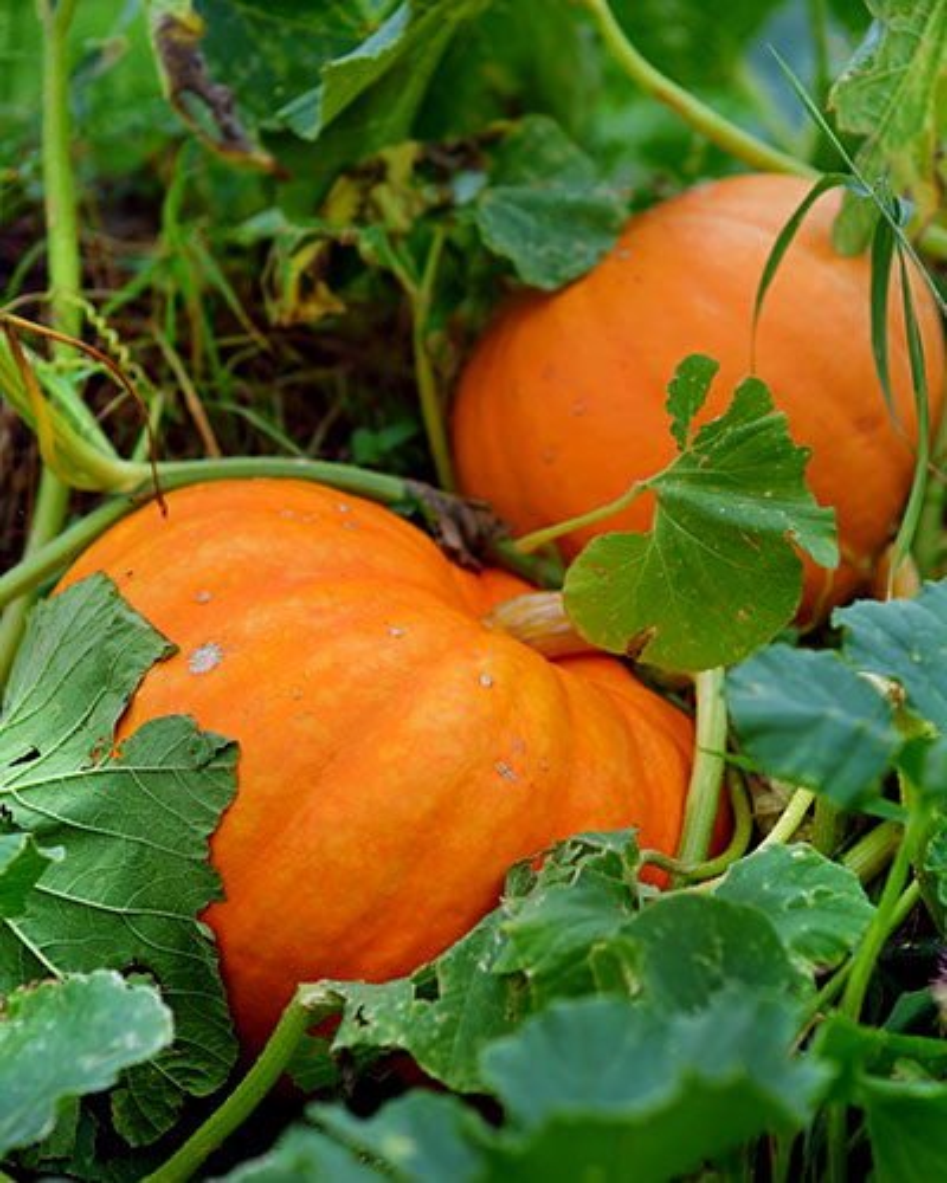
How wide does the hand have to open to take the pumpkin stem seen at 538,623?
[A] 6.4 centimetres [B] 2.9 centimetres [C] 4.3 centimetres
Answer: [B] 2.9 centimetres
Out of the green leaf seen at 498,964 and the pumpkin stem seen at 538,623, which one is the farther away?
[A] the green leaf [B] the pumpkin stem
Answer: [B] the pumpkin stem
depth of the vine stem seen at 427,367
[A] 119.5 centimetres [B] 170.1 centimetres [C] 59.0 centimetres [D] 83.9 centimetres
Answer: [A] 119.5 centimetres
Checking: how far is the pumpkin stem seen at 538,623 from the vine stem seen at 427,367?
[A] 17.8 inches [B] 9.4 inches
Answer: [B] 9.4 inches
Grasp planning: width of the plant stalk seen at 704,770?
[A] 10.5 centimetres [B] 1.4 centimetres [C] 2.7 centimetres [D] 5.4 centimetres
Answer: [B] 1.4 centimetres
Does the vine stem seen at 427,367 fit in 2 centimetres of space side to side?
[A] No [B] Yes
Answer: [B] Yes
